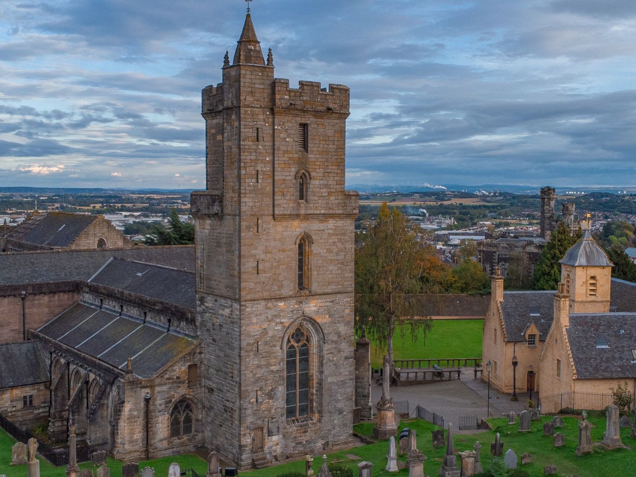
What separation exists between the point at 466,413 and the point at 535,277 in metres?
34.1

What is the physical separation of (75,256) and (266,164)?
2154cm

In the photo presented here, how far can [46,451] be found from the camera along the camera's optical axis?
30.4m

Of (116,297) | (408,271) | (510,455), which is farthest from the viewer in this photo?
(408,271)

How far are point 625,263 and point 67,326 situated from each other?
4763 cm

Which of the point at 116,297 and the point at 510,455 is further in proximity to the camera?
the point at 116,297

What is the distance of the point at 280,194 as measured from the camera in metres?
28.2

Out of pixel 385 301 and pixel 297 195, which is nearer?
pixel 297 195

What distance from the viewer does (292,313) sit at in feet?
94.4

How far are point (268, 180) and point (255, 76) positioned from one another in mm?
3935

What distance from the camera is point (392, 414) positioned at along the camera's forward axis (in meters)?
32.4

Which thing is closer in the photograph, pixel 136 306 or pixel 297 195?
pixel 297 195

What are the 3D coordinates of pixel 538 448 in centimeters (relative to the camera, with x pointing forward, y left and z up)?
(2853, -871, -831)

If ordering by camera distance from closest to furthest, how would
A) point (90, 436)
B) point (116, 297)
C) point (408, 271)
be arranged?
point (90, 436) < point (116, 297) < point (408, 271)

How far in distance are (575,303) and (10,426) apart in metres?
30.3

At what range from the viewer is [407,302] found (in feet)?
158

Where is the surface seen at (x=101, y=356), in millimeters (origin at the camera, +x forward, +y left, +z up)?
(32908, 9825, -5342)

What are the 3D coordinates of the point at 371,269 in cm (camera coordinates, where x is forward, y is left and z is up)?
(4617, -342, -194)

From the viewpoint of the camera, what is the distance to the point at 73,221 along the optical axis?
55273 millimetres

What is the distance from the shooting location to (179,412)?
97.3 ft

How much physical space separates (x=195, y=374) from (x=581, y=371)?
18723mm

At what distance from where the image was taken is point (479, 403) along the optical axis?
39961mm

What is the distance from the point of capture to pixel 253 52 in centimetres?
2777
